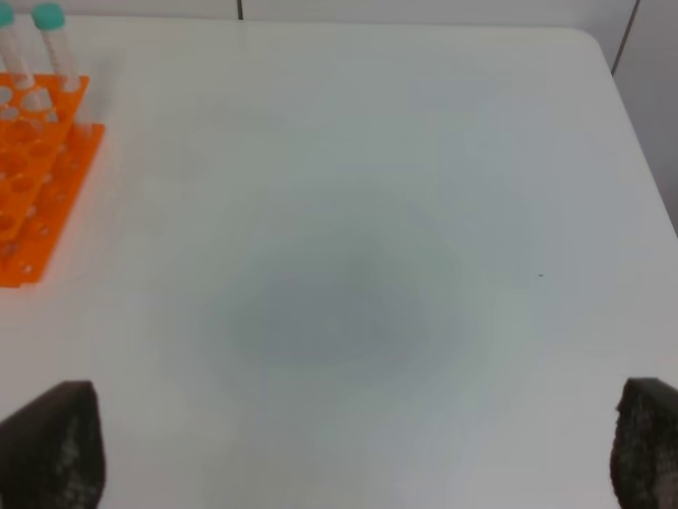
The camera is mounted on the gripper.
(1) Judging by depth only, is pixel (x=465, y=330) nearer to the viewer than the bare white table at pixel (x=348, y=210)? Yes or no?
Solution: Yes
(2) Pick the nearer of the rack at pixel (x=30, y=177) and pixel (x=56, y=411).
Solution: Pixel (x=56, y=411)
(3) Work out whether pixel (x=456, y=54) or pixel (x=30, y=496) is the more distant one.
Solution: Pixel (x=456, y=54)
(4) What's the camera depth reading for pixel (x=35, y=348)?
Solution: 40.9cm
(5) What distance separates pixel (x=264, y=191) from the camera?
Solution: 51.0cm
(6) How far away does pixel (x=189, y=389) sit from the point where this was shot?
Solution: 39.1cm
